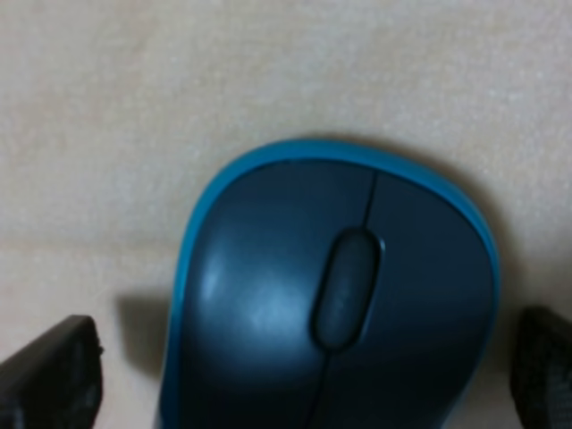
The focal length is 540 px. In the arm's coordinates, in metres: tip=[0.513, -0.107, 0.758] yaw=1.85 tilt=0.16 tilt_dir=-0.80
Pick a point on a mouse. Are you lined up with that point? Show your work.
Mouse: pixel (334, 304)
Spot straight below the gripper: (298, 351)
Gap right in the image ~ 0.007 m
Gap up in the image ~ 0.025 m
Image right, in the arm's axes = (cos(yaw), sin(yaw)) = (cos(1.85), sin(1.85)) = (-0.276, 0.961)
Image up, in the arm's axes = (-sin(yaw), cos(yaw)) = (-0.961, -0.276)
Move = gap right * image right + gap up * image up = 0.007 * (-0.276, 0.961) + 0.025 * (-0.961, -0.276) = (-0.026, 0.000) m
Goal = tip + move = (0.513, -0.107) + (-0.026, 0.000) = (0.487, -0.107) m
Length of the move = sqrt((-0.026)**2 + 0.000**2) = 0.026 m
Lined up (within 0.02 m)? 0.026 >= 0.02, so no
